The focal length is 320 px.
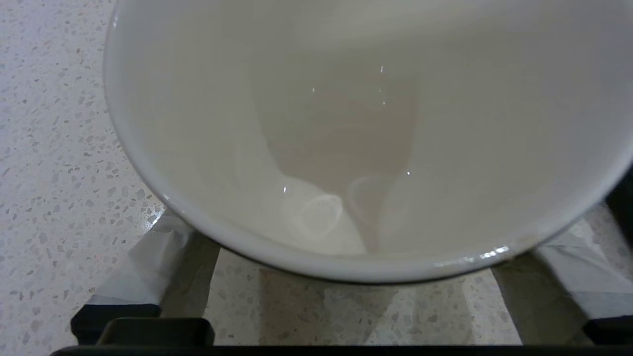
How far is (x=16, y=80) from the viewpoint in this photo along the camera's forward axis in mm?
209

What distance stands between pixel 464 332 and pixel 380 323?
3.5 centimetres

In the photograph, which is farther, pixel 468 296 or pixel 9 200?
pixel 9 200

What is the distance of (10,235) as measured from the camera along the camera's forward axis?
0.166 m

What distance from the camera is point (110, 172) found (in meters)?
0.176

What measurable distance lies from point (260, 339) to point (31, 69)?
0.230 metres

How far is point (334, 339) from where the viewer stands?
137 mm

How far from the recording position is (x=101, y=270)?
155 millimetres

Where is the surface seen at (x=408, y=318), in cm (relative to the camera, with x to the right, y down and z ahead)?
(3.9, 5.9, 13.9)

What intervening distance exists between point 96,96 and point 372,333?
0.210m

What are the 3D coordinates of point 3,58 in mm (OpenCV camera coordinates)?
(-214, -85, 217)

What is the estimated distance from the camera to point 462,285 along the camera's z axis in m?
0.142

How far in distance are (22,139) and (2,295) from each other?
0.299 ft

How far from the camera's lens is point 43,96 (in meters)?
0.202

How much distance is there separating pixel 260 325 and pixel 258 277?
2.1 cm

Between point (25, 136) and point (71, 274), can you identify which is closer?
point (71, 274)

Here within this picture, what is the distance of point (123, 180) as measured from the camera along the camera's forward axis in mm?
174

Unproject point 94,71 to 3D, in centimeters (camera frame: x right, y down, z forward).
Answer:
(-14.5, -7.2, 20.6)

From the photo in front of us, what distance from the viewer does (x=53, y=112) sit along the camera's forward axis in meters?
0.196

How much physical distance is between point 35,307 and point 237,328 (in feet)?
0.324

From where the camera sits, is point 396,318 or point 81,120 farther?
point 81,120
